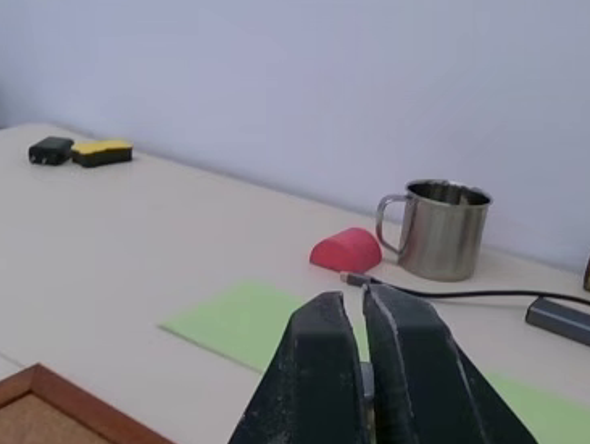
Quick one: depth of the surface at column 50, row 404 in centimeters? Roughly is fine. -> approximately 32cm
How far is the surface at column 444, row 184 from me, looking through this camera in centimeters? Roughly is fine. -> approximately 58cm
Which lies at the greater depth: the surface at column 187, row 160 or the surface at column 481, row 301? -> the surface at column 187, row 160
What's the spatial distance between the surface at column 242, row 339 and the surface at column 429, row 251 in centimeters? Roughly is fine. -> approximately 20cm
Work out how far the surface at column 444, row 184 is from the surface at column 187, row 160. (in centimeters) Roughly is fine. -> approximately 35cm
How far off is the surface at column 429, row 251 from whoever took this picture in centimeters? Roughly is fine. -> approximately 54cm
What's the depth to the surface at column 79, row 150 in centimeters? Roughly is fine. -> approximately 75cm
